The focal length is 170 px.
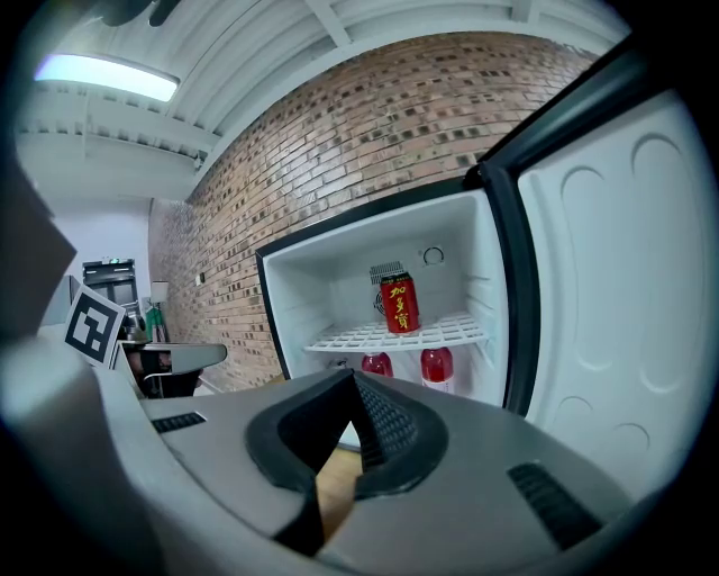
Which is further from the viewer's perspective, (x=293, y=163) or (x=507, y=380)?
(x=293, y=163)

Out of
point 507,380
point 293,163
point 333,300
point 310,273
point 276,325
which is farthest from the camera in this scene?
point 293,163

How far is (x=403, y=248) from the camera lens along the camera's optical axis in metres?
0.406

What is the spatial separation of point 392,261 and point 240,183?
1.199 meters

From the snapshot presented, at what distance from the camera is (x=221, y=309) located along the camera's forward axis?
116.6 centimetres

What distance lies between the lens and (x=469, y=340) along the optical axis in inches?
8.80

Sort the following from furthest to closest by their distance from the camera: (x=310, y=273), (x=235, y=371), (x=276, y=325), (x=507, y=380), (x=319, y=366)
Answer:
(x=235, y=371) → (x=310, y=273) → (x=319, y=366) → (x=276, y=325) → (x=507, y=380)

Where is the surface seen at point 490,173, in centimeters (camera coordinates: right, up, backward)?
(12.6, 10.7, -12.2)

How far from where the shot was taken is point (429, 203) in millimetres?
190

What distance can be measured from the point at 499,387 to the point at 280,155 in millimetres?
1242

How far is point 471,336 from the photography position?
0.227 m

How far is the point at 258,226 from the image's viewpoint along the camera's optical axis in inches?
34.86

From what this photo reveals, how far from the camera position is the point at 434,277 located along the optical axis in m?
0.386

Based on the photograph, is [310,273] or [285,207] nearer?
[310,273]

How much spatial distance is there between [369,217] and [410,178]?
502 mm

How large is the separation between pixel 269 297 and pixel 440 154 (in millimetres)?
737

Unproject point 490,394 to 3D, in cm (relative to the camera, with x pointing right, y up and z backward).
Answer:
(21.9, -18.3, -21.2)

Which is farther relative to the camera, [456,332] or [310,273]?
[310,273]

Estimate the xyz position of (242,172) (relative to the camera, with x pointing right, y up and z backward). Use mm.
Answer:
(-809, 772, -907)

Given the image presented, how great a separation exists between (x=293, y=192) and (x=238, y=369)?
1.462 m

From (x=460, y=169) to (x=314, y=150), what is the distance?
0.672 m

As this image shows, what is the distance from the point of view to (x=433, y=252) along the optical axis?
38.2cm

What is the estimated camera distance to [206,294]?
4.144 ft
